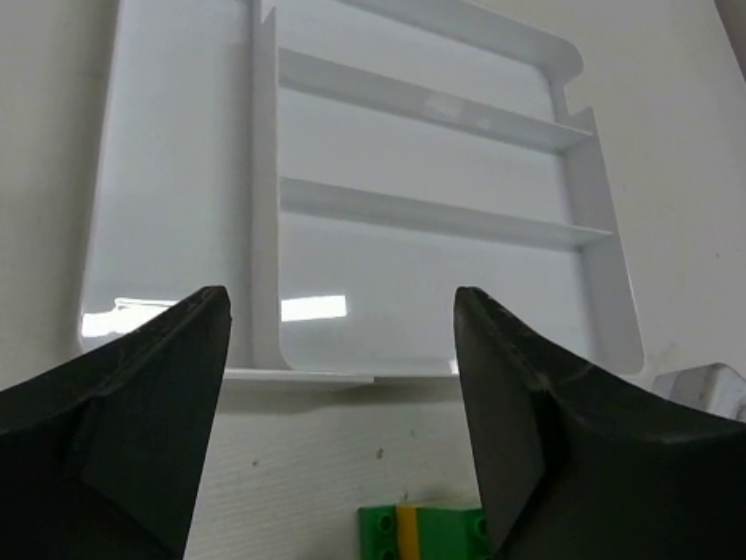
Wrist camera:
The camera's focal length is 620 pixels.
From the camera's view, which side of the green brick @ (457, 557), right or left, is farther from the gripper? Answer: Right
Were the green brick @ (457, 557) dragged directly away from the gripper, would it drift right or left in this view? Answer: Right
